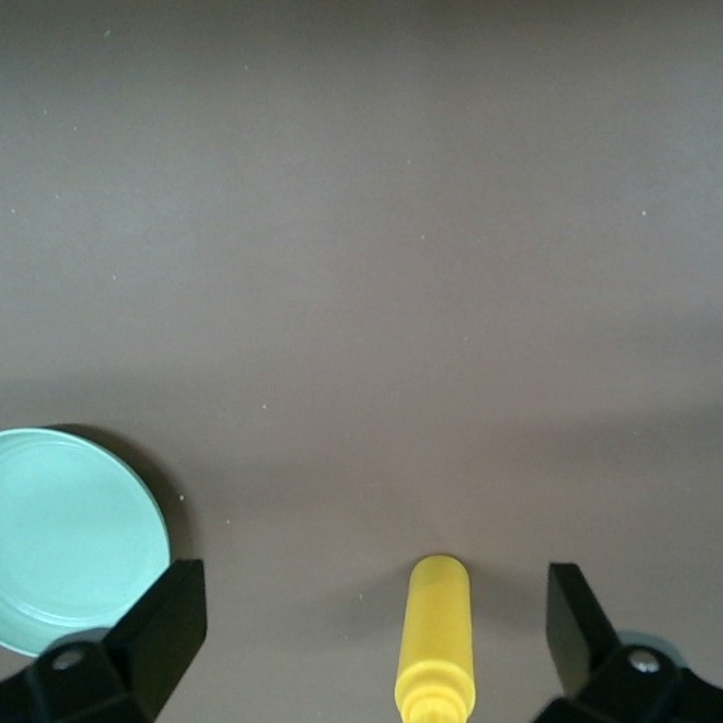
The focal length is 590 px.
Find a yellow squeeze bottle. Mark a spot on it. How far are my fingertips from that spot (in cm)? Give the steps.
Where the fingertips would meet: pixel (382, 576), depth ≈ 16.4 cm
Yellow squeeze bottle: pixel (436, 671), depth ≈ 34.0 cm
Forward = object depth − fingertip depth = 34.0 − 16.4 = 17.6 cm
Right of the fingertips ≈ 2.0 cm
Down from the fingertips ≈ 12.0 cm
Distance = √(forward² + right² + down²) = √(17.6² + 2.0² + 12.0²) = 21.4 cm
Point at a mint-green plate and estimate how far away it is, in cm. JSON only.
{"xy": [50, 530], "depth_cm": 48.2}
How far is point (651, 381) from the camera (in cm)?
43.9
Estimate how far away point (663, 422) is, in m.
0.443
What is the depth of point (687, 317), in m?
0.429
